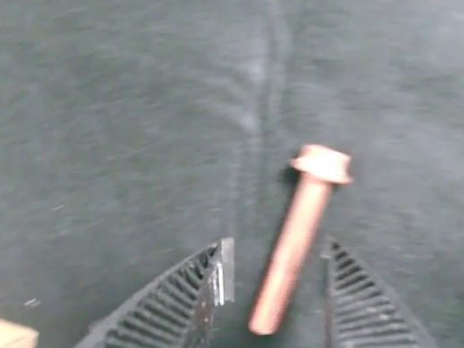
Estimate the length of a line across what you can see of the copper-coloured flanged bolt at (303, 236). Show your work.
Actual size ≈ 6.8 cm
Edges: (282, 316), (328, 147)
Size in pixels = √((328 − 282)² + (316 − 147)²) = 175 px
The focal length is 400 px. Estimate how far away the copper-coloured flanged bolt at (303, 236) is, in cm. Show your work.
Distance = focal length × actual size ÷ size in pixels = 400 × 6.8 ÷ 175 = 15.5 cm
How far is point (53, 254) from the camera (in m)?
0.177
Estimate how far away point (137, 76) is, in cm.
16.2
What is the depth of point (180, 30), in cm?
15.7
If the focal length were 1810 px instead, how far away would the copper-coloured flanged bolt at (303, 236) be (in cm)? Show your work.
Distance = focal length × actual size ÷ size in pixels = 1810 × 6.8 ÷ 175 = 70.3 cm
